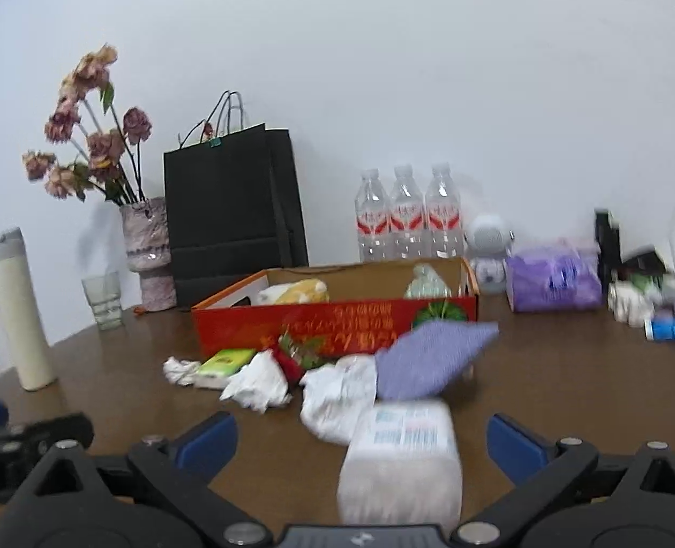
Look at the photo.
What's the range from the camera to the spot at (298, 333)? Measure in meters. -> 0.425 m, roughly.
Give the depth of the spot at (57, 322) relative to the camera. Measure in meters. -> Approximately 1.085 m.
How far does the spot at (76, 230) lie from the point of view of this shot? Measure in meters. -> Around 0.969 m.
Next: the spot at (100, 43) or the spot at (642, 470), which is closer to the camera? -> The closer one is the spot at (642, 470).
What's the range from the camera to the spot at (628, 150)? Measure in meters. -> Depth: 0.575 m.
